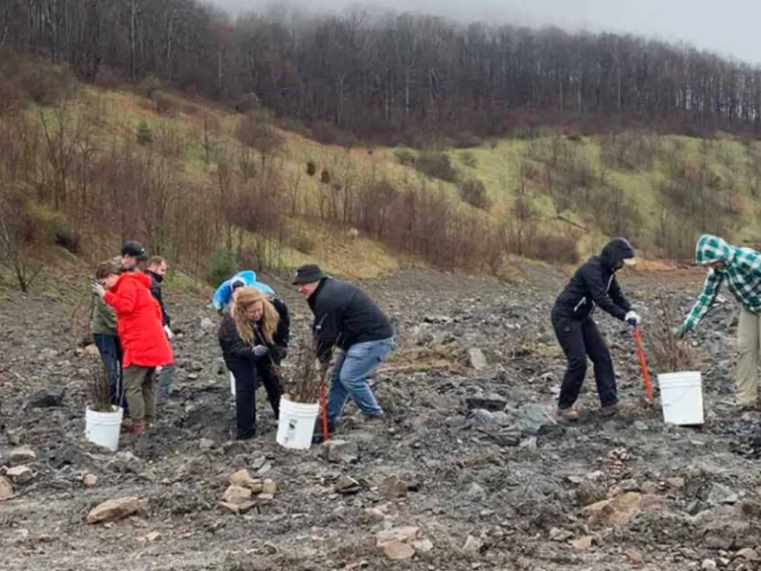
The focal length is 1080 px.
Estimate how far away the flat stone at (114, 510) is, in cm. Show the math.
Endpoints: (83, 518), (144, 503)
Actual span ~ 34.2 cm
Span in the image = sqrt((144 - 83)**2 + (518 - 503)**2) = 63 px
Depth = focal length * actual span / span in the image = 1080 * 34.2 / 63 = 586.3 cm
